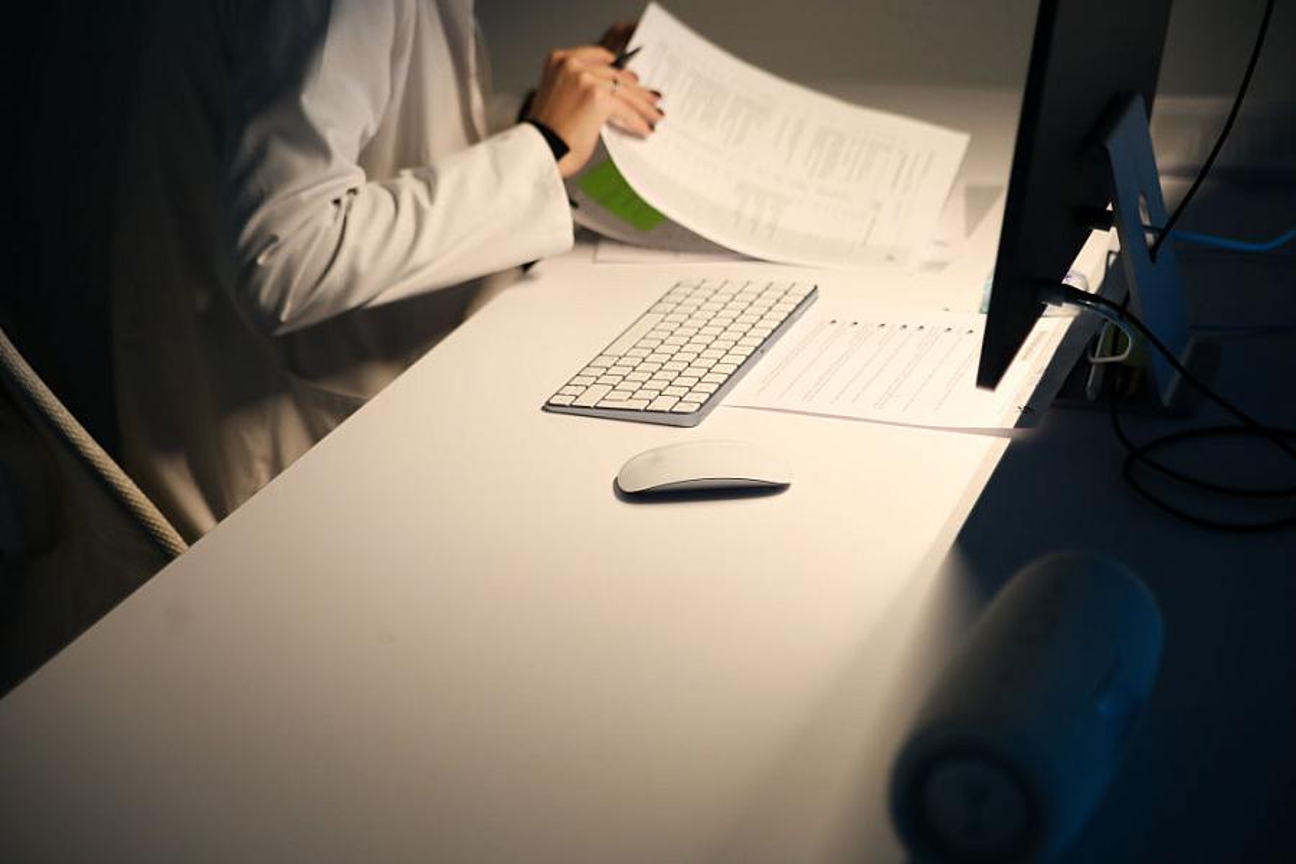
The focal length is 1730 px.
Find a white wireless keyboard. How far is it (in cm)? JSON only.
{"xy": [683, 352], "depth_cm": 124.5}
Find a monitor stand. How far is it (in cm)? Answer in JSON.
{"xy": [1142, 281], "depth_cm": 110.0}
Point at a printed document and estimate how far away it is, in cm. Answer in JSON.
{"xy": [897, 367], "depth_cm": 121.5}
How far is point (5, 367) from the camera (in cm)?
127.9
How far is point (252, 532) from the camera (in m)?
1.069
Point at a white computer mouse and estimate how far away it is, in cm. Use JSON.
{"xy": [703, 468], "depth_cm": 106.4}
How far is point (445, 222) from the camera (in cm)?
133.8
